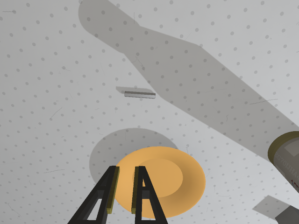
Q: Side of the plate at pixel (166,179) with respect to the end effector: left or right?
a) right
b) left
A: a
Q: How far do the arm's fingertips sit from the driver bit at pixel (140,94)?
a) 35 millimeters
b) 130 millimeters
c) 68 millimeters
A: b
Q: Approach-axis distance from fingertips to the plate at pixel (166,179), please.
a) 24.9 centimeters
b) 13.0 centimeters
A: b
